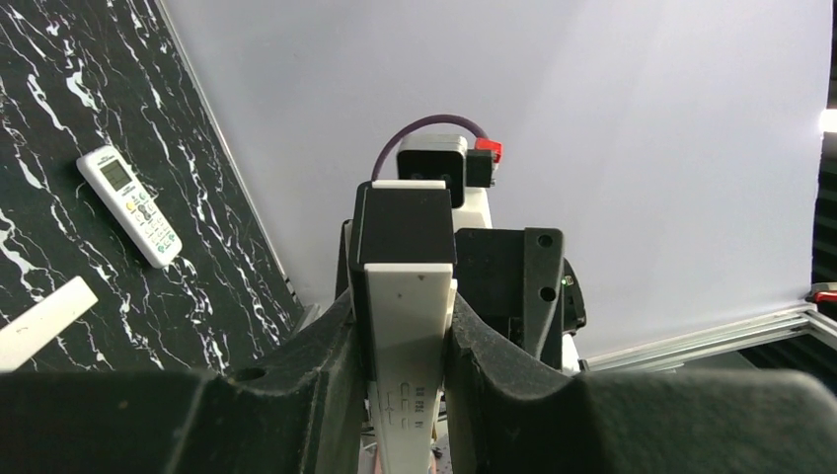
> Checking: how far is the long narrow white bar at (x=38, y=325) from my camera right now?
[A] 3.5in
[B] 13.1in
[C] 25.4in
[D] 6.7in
[B] 13.1in
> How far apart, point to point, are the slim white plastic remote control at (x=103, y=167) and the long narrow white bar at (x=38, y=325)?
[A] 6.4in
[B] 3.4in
[A] 6.4in
